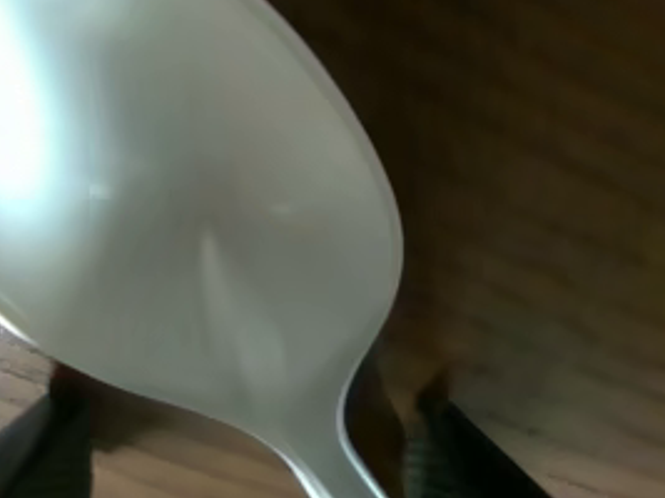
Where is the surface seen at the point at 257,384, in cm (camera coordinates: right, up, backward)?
(-0.8, -1.4, -8.5)

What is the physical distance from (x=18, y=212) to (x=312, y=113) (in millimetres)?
27

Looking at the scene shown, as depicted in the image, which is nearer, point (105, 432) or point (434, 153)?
point (434, 153)

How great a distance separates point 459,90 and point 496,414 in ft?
0.15

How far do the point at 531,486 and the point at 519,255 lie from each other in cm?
2.2

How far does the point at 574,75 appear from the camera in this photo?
0.07 metres

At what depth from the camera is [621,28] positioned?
6.9 cm

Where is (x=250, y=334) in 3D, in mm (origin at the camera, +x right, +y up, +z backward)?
(-8, -8, -81)

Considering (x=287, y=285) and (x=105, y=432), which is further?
(x=105, y=432)

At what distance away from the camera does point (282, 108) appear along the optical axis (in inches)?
2.60

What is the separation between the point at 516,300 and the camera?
0.291ft

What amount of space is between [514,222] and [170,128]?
36 millimetres

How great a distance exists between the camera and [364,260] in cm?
7.7

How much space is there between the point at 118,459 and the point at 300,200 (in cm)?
5.0

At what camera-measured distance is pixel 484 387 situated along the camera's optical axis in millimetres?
97

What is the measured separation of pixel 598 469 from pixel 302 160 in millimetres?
63

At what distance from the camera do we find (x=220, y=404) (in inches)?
3.39

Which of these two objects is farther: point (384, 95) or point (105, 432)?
point (105, 432)

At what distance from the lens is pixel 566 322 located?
9.1 cm

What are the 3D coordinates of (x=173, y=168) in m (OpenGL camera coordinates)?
(-0.014, 0.007, -0.068)

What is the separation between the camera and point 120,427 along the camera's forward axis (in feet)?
0.33
